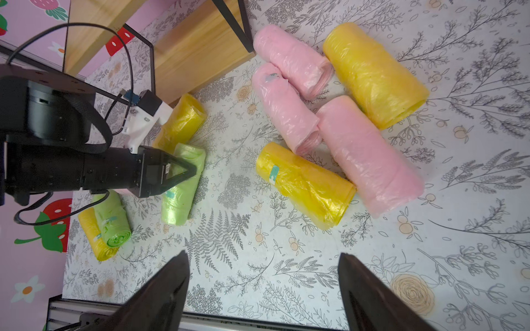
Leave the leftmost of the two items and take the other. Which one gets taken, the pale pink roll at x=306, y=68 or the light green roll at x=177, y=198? the pale pink roll
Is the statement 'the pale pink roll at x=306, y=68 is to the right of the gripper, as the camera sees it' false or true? true
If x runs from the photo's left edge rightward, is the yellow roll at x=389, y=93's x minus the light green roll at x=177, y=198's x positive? yes
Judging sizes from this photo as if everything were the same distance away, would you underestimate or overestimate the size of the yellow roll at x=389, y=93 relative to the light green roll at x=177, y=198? overestimate
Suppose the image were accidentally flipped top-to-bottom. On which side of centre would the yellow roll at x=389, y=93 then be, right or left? right
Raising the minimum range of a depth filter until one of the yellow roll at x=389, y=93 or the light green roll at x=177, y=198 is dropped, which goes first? the yellow roll
